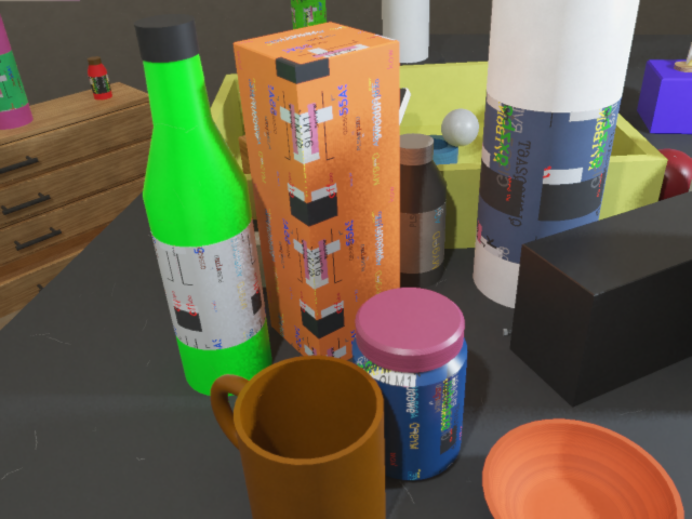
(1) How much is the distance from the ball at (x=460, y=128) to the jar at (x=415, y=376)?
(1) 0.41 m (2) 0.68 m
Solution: (1) 0.41 m
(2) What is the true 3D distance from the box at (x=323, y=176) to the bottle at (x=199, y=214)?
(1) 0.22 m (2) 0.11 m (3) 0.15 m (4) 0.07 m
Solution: (4) 0.07 m
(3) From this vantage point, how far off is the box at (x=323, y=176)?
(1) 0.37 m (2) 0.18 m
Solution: (1) 0.37 m
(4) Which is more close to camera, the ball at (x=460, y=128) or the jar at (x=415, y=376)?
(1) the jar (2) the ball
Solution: (1) the jar
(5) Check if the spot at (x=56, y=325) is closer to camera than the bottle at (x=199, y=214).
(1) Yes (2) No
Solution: (2) No
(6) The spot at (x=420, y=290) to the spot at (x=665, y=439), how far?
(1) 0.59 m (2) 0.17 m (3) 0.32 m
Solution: (2) 0.17 m
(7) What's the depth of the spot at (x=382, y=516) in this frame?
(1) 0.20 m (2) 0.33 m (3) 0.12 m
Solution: (2) 0.33 m
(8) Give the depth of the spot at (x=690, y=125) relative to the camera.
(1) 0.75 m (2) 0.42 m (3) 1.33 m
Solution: (1) 0.75 m
